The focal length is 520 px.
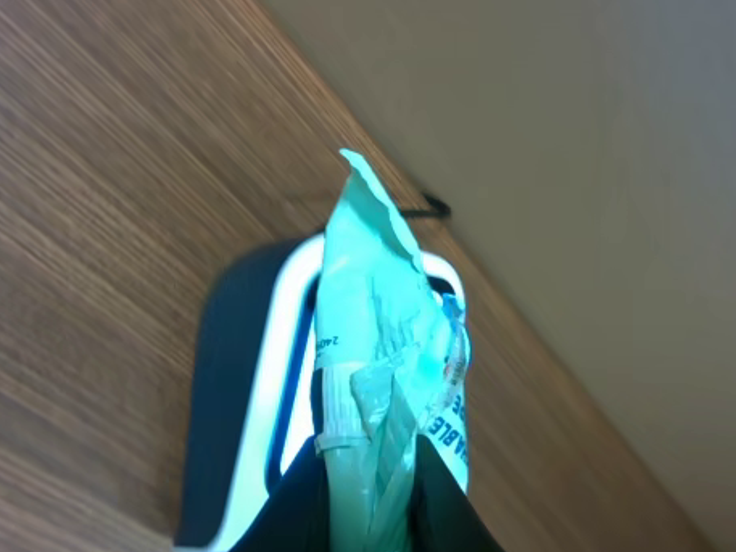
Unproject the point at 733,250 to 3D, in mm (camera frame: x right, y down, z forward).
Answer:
(192, -14, 271)

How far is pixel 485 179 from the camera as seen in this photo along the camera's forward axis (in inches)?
12.07

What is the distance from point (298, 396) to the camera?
0.16 meters

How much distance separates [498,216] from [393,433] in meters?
0.27

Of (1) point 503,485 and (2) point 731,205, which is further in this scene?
(1) point 503,485

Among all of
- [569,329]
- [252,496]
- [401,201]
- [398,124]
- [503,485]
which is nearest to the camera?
[252,496]

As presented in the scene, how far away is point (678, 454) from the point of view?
0.46m

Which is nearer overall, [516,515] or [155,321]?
[155,321]

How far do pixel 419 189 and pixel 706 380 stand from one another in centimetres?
24.3

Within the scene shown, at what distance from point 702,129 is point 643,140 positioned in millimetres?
24

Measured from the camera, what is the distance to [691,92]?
0.721 ft

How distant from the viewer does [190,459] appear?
0.21 m

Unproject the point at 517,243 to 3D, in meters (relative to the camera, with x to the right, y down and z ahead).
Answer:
(0.097, -0.021, 0.338)

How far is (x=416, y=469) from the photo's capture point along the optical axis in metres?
0.08

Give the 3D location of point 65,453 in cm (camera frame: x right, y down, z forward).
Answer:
(-10.8, 6.3, 18.6)

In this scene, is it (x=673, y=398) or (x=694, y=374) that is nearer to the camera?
(x=694, y=374)

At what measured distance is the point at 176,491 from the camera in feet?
0.69

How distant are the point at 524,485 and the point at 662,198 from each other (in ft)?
0.70

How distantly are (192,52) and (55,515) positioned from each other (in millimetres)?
201

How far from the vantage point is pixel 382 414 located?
0.08 meters

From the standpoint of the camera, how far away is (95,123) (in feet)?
0.69

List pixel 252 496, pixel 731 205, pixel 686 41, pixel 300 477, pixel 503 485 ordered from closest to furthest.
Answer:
pixel 300 477 → pixel 252 496 → pixel 686 41 → pixel 731 205 → pixel 503 485

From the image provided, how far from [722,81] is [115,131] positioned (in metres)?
0.25
